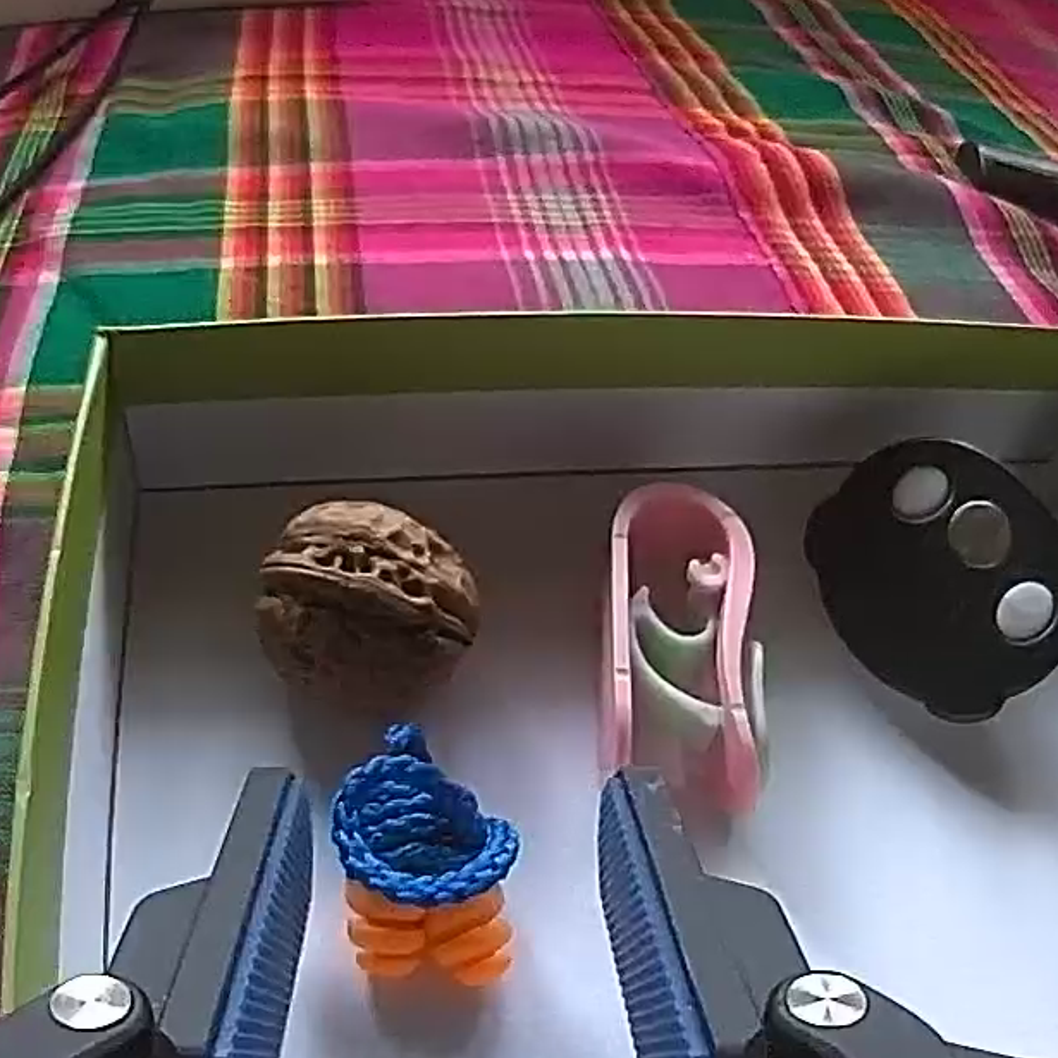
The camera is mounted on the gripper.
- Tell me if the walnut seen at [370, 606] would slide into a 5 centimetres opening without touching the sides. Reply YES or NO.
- YES
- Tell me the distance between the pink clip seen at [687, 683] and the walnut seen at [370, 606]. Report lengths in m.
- 0.046 metres
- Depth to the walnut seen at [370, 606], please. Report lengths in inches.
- 5.4 inches
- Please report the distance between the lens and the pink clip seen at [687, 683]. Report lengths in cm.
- 14.5 centimetres
